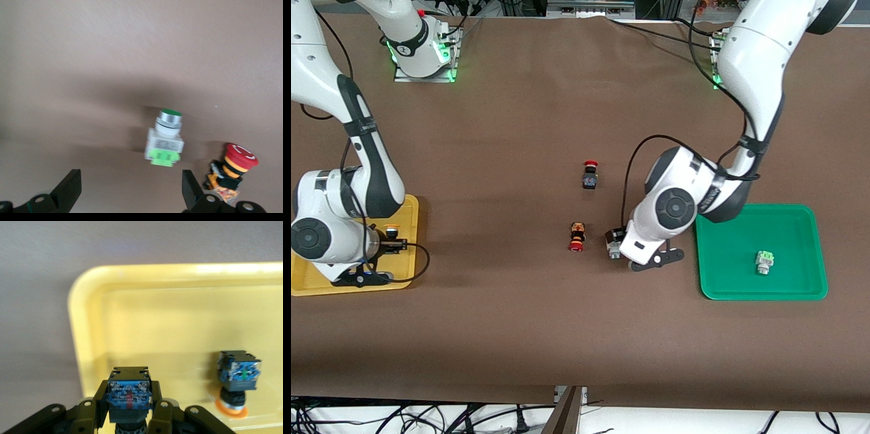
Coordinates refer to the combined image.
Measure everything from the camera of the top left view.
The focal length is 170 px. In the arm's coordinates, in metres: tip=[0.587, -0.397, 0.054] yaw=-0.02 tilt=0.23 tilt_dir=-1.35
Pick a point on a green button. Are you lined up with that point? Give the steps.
Green button: at (164, 137)
Where the gripper would land: (132, 141)
Gap right in the picture: about 0.039 m
Gap up in the picture: about 0.016 m
Picture right, in the arm's axes = (cos(yaw), sin(yaw)) = (cos(-0.02), sin(-0.02)) = (1.000, -0.020)
Picture up, in the arm's axes = (-sin(yaw), cos(yaw)) = (0.020, 1.000)
Move = gap right * picture right + gap up * picture up = 0.039 * (1.000, -0.020) + 0.016 * (0.020, 1.000) = (0.039, 0.015) m
Goal = tip + move = (0.587, -0.397) + (0.039, 0.015) = (0.626, -0.382) m
Length of the move = sqrt(0.039^2 + 0.015^2) = 0.042 m
Lined up (within 0.02 m)? 0.042 >= 0.02, so no
